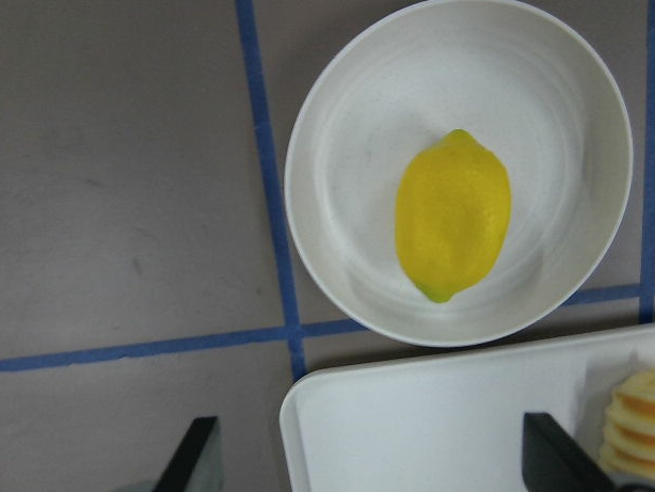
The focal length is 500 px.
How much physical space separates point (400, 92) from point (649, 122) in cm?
15.4

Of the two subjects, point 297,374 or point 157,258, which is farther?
point 297,374

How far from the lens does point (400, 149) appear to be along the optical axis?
0.977 ft

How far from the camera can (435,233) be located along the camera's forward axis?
0.836 feet

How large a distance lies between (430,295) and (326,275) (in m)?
0.063

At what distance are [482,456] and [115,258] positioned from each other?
0.948 ft

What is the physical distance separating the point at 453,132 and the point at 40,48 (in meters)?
0.242

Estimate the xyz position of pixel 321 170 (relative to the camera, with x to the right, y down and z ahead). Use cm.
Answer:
(-0.3, -4.5, 29.6)

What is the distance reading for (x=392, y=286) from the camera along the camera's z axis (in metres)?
0.318

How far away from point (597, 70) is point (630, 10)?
0.050 metres

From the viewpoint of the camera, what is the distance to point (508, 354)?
1.100ft

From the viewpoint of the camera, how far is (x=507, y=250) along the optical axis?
315mm

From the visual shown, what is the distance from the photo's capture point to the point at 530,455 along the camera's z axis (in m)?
0.139

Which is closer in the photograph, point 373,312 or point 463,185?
point 463,185

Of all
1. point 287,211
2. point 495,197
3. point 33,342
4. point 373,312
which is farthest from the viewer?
point 33,342

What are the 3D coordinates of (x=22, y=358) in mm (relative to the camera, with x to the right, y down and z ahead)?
(-205, 75, 334)

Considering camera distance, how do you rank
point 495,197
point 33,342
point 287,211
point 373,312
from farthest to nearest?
point 33,342
point 373,312
point 287,211
point 495,197

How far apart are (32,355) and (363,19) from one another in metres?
0.302

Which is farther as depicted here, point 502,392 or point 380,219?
point 502,392

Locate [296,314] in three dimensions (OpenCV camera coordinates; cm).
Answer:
(-2.1, 4.5, 32.9)

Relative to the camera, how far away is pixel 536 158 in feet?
0.985

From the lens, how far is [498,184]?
0.808 feet

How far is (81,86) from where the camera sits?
0.289 metres
